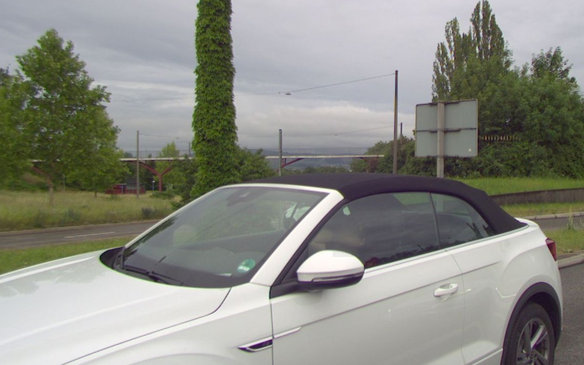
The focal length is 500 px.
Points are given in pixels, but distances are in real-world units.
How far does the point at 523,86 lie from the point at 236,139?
83.8 ft

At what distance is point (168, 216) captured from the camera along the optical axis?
11.1 ft

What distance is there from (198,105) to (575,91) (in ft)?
90.9

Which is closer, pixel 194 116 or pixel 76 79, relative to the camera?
pixel 194 116

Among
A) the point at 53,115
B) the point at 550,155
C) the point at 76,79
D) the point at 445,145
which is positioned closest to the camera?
the point at 445,145

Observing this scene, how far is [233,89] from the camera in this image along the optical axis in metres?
15.0

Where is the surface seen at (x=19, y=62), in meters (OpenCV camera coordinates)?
(-15.55, -6.66, 30.84)

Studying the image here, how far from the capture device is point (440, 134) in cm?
1368

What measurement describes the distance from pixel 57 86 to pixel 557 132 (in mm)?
30242

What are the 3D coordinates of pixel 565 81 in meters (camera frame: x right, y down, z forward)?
(18.21, -6.47, 31.84)

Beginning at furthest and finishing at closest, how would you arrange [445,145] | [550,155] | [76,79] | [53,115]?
[76,79], [550,155], [53,115], [445,145]

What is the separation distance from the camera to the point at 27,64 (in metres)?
30.8

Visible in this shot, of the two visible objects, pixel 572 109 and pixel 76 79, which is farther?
pixel 76 79

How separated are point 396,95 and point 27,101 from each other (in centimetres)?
2648

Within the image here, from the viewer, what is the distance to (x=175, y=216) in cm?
332

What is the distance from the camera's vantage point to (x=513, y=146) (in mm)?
31037

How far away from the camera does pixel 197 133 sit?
14826 mm

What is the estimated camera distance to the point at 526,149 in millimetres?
31344

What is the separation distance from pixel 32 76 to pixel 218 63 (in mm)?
20006

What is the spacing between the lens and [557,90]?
102ft

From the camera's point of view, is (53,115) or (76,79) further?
(76,79)

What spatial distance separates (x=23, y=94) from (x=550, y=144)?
3166cm

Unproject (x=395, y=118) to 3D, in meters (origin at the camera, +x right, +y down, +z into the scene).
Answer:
(8.82, -5.20, 41.99)
